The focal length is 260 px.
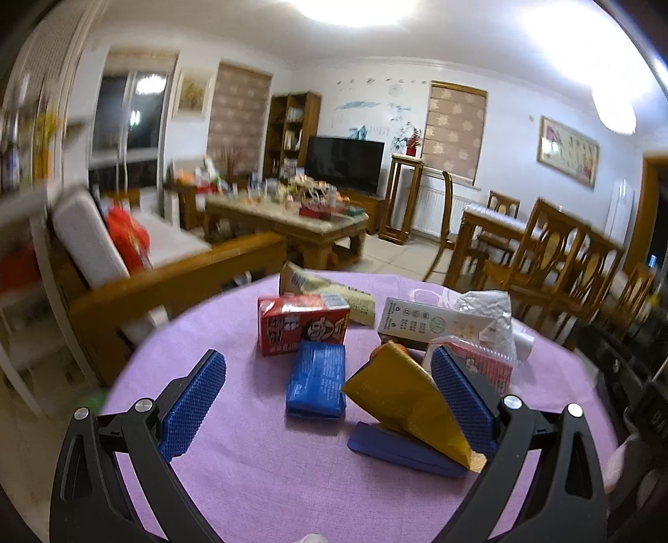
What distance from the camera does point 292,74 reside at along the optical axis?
12.033 feet

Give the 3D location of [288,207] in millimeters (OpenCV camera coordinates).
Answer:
(-335, -612, 2103)

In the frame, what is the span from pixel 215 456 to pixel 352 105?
14.377 ft

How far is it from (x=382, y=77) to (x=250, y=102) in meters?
2.139

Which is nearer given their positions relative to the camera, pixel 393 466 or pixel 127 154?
pixel 393 466

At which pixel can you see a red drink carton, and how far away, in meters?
(302, 325), 0.265 meters

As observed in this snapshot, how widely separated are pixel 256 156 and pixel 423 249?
10.223 ft

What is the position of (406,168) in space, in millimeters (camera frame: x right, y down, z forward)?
(1061, -1517, 3189)

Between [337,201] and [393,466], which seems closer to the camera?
[393,466]

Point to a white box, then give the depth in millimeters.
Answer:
(422, 324), 250 millimeters

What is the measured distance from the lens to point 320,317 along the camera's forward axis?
26.8 centimetres

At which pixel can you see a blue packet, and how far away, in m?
(317, 379), 0.220 m

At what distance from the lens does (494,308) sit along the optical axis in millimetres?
265

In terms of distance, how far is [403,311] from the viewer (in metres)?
0.264

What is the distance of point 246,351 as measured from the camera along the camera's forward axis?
265mm

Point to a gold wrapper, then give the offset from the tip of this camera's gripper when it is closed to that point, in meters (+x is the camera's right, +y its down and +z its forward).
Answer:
[407, 401], offset (0.063, 0.062, 0.052)

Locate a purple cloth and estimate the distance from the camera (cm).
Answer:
[251,468], 15.1 cm

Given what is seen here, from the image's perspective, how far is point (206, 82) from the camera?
100.71 inches

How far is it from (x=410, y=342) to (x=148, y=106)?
12.419ft

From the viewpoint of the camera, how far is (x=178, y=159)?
9.052 ft

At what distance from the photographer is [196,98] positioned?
8.479ft
